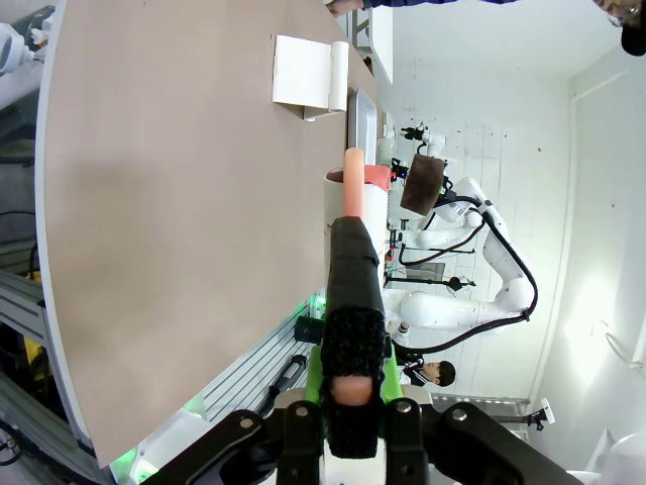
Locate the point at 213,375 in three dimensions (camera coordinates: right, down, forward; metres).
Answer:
(-0.128, 0.148, 0.396)

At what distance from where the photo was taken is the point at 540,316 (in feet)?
11.530

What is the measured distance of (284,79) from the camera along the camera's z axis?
1.557 feet

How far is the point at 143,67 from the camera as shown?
24.9 centimetres

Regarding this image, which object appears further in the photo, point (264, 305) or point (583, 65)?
point (583, 65)

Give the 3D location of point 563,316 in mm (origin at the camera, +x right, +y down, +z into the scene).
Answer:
(2474, 707, 3175)

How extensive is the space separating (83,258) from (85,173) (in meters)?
0.059

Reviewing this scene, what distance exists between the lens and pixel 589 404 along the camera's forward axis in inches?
86.73

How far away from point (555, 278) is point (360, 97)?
3.500 metres

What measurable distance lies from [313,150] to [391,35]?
4.399ft

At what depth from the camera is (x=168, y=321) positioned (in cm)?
31.6

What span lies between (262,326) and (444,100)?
3.741m

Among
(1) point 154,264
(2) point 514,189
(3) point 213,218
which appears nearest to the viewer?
(1) point 154,264

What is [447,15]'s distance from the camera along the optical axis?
2.542 m

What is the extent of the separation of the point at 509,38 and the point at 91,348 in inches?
140.43

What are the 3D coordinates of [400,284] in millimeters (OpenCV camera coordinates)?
(642, 304, 3016)

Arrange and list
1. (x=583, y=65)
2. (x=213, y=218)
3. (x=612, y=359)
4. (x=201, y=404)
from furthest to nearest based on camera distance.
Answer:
(x=583, y=65), (x=612, y=359), (x=201, y=404), (x=213, y=218)

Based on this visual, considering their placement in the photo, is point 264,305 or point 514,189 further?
point 514,189

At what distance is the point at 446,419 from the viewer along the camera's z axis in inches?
3.54

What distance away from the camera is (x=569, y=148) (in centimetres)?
315.7

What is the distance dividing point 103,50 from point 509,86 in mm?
4057

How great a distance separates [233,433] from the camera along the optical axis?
88 millimetres

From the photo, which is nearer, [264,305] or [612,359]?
[264,305]
